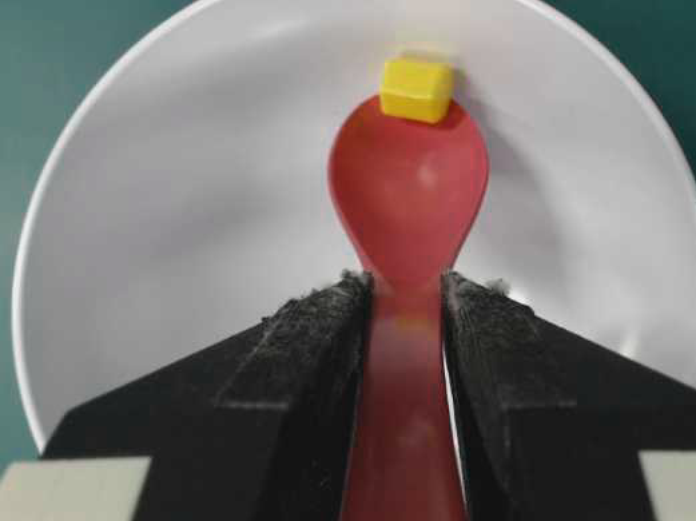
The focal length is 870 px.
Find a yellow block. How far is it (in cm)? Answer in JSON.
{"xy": [416, 88], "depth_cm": 20.0}
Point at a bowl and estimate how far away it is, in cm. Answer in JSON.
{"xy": [172, 201], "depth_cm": 22.3}
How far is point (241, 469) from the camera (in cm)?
8.0
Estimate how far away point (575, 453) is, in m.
0.079
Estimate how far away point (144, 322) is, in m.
0.219
